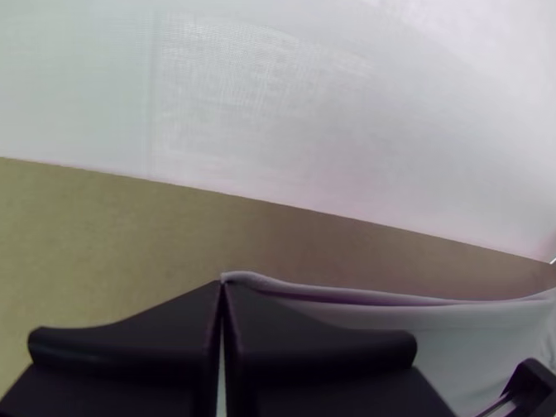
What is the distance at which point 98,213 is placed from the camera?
185mm

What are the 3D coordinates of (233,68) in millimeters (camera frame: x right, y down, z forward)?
(-27, -97, 179)

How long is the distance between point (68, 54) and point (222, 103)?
125 millimetres

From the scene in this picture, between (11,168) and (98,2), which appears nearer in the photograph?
(98,2)

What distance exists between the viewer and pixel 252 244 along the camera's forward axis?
0.710 feet

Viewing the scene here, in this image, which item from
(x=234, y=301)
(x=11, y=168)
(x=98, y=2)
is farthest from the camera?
(x=11, y=168)

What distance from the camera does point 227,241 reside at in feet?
0.691

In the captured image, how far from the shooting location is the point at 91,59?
0.151 m

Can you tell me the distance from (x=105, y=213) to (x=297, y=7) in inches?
7.95

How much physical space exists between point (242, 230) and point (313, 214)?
72 mm

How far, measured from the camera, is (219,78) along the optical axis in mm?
183

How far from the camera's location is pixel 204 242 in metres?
0.203

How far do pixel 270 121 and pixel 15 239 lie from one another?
219 millimetres

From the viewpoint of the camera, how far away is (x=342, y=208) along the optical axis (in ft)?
0.936

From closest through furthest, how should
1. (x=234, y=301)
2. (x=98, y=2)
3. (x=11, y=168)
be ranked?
(x=234, y=301)
(x=98, y=2)
(x=11, y=168)

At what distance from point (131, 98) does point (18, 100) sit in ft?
0.365

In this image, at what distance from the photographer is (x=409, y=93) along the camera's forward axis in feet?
0.671

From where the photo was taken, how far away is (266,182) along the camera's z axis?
0.849 ft

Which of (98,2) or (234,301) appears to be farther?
(98,2)

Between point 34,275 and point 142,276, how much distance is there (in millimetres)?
80

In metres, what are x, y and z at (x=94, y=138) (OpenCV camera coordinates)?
(-0.151, -0.061, 0.200)

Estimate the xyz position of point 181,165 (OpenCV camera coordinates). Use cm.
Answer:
(-8.2, -3.7, 23.5)
